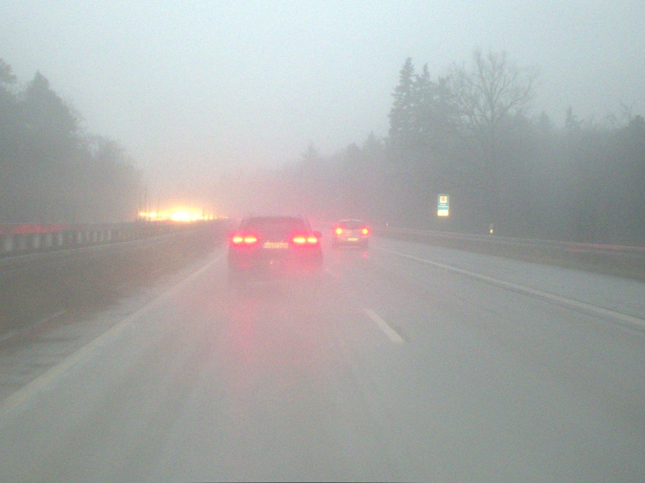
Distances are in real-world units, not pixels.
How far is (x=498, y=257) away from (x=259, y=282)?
180 ft

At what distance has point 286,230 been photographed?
1011 inches

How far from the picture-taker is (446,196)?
7966cm

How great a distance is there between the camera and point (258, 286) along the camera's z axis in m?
25.7

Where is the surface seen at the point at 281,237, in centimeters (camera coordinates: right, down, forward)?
(-76, -7, 2567)

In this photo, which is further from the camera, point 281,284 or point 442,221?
point 442,221

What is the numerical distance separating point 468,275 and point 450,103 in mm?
9874

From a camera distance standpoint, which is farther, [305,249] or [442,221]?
[442,221]

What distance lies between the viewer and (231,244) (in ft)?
83.8

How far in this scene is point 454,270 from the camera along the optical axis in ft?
262

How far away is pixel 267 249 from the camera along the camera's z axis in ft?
84.2

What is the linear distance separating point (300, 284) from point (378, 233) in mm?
38995

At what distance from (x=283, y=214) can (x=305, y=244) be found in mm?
698

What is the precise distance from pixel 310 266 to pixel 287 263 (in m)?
0.44

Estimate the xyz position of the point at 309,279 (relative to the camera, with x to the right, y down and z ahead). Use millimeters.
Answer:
(-237, 711, 25759)

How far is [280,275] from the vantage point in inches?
1011

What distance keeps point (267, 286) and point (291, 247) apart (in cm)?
85

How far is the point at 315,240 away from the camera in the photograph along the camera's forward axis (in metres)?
25.7

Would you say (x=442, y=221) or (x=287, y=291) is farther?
(x=442, y=221)

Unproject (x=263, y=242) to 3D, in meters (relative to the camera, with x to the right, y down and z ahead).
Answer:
(-1.10, 0.02, 25.63)

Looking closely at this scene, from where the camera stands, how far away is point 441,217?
79738 mm
